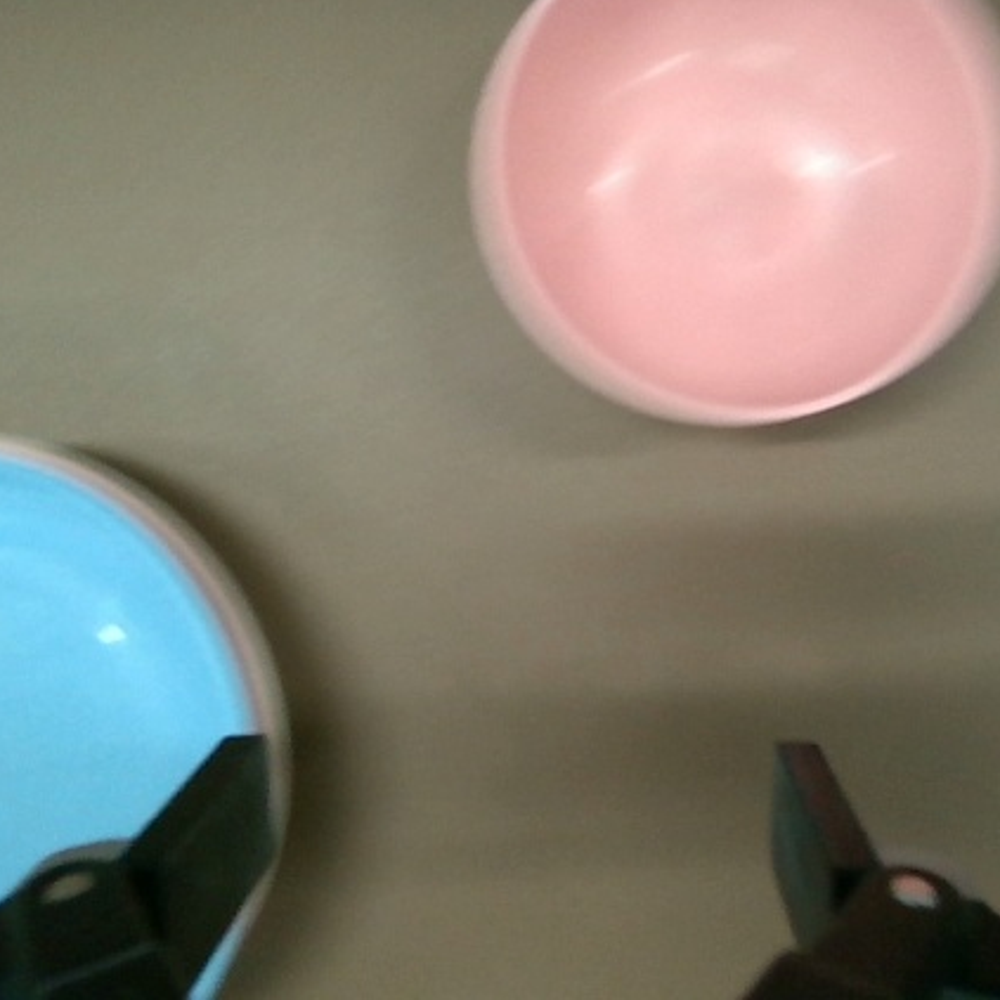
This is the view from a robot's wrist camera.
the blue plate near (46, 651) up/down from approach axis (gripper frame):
down by 2.5 centimeters
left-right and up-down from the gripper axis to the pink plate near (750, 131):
right by 6.1 centimeters; up by 13.8 centimeters
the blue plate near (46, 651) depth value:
29.5 centimeters
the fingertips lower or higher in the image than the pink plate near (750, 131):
lower
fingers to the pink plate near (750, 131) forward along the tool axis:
13.0 centimeters
